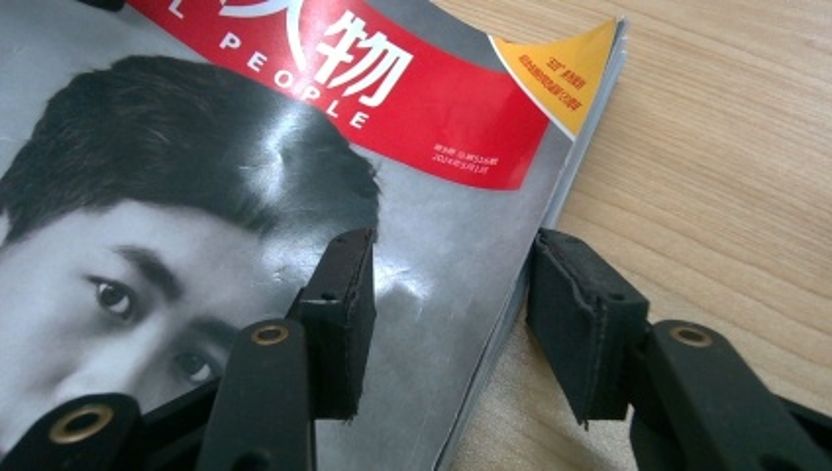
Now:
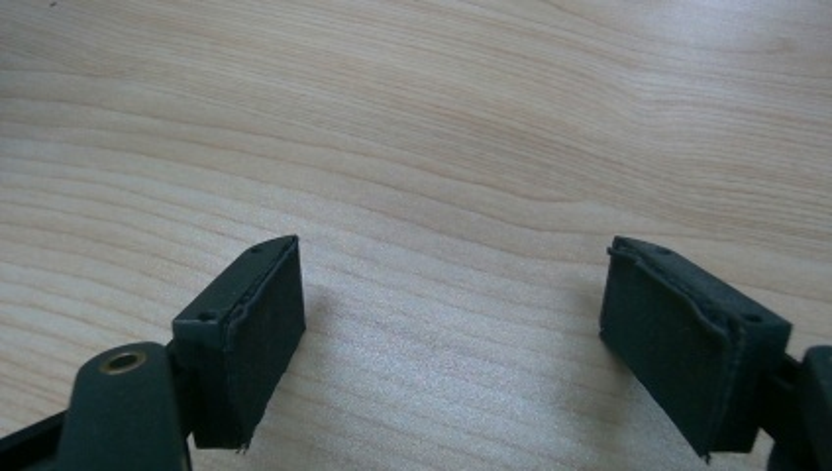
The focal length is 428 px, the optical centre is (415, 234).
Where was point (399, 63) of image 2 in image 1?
[655, 109]
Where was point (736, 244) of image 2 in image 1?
out of view
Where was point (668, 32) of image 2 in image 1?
out of view
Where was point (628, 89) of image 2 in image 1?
out of view
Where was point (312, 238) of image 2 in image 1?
hidden
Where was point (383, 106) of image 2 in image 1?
[639, 156]
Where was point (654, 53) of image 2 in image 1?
out of view
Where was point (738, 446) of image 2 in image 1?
on the gripper
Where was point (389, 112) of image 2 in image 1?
[646, 163]
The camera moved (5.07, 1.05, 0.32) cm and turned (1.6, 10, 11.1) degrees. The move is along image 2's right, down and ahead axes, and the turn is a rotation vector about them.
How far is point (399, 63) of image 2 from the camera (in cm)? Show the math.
In image 1: (655, 109)
Lens distortion: small
With the camera's turn undone = (655, 109) rotated by (-1.6, -10, -11.1) degrees = (539, 97)
Shift in x = 539 - 399 = 140 px
Pixels from centre = 539 - 415 = 124 px
Depth = (focal length * move right - pixels from centre * move ahead) / shift = (428 * 5.07 - 124 * 0.32) / 140 = (2169.96 - 39.68) / 140 = 2130.28 / 140 = 15.2 cm
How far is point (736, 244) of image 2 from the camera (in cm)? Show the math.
In image 1: out of view, so can't triangulate
Estimated depth ≈ 11.4 cm
